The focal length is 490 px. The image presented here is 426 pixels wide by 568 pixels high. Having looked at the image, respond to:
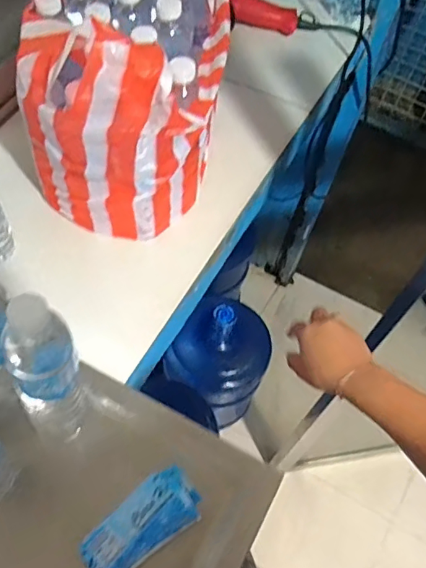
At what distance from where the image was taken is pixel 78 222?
2.283 feet

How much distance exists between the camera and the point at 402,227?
1.923m

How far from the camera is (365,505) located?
4.373 feet

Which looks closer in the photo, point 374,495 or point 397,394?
point 397,394

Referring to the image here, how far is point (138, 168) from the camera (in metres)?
0.581

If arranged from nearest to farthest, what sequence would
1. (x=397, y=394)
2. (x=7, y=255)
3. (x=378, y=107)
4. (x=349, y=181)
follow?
1. (x=397, y=394)
2. (x=7, y=255)
3. (x=349, y=181)
4. (x=378, y=107)

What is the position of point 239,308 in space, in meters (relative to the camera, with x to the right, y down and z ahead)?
(0.062, 0.065, 1.223)

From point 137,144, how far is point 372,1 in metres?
0.671

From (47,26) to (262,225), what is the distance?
106.4cm

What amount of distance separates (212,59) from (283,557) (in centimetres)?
121.5

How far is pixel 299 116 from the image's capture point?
868 mm

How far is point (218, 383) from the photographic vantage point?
3.760 feet

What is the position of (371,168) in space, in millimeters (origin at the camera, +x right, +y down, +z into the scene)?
(547, -392, 1887)

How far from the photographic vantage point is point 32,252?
2.231 feet

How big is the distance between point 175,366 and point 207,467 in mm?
616

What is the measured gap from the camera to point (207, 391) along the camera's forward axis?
113.8 cm

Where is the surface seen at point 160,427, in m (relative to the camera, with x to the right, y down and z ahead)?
(-0.059, 0.159, 0.527)

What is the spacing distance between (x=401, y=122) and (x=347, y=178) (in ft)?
1.472

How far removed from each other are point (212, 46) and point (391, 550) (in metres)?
1.252

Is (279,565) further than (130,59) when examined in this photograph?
Yes

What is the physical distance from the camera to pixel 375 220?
1.895 metres

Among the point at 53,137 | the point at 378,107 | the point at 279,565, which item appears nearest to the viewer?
the point at 53,137

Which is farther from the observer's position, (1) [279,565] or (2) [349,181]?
(2) [349,181]
